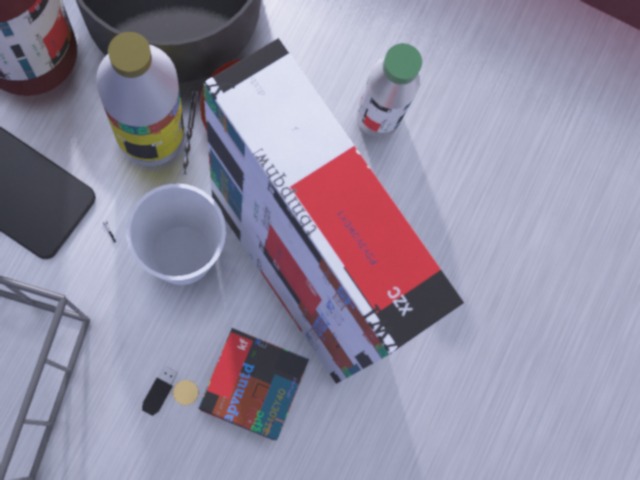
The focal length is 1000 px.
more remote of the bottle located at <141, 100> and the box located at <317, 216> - the bottle
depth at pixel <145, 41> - 28.0 in
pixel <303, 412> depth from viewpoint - 33.8 in
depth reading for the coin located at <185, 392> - 33.5 in
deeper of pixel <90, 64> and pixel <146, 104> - pixel <90, 64>
